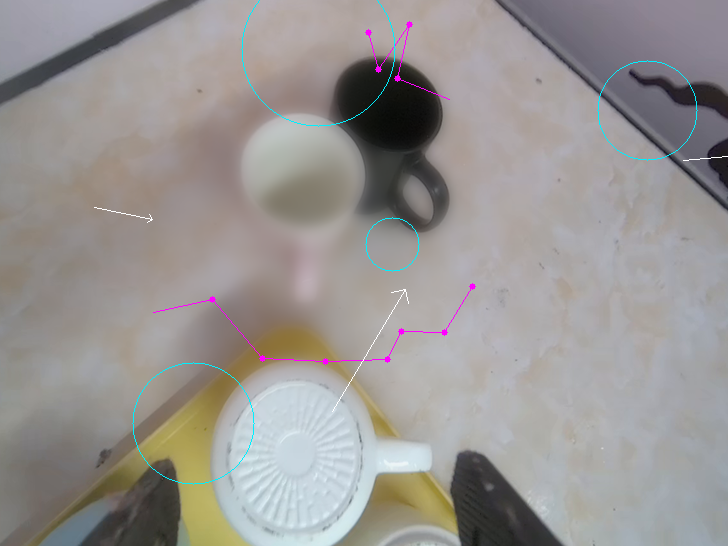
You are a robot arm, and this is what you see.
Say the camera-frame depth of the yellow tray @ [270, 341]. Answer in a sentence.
The camera sees the yellow tray @ [270, 341] at a depth of 12.7 inches.
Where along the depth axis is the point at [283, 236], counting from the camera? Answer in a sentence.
The point at [283, 236] lies at roughly 10.5 inches from the camera.
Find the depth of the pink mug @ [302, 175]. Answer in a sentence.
In camera coordinates, the pink mug @ [302, 175] has a depth of 12.9 inches.
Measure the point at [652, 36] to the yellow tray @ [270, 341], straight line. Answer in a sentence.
From the point at [652, 36] to the yellow tray @ [270, 341] it is 20.2 inches.
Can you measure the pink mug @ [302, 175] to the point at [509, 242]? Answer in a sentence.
The segment joining the pink mug @ [302, 175] and the point at [509, 242] has a length of 8.1 inches.
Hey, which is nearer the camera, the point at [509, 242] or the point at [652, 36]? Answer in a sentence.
The nearer to the camera, of the point at [509, 242] and the point at [652, 36], is the point at [509, 242].
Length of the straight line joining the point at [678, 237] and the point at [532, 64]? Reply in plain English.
Straight-line distance, the point at [678, 237] to the point at [532, 64]: 8.8 inches.
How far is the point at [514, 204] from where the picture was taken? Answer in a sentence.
As far as I can tell, the point at [514, 204] is 16.9 inches from the camera.
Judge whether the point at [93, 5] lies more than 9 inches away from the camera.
Yes.
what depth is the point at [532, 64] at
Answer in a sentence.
The point at [532, 64] sits 19.3 inches from the camera.
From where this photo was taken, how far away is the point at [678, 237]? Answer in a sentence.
From where the picture was taken, the point at [678, 237] is about 18.1 inches away.
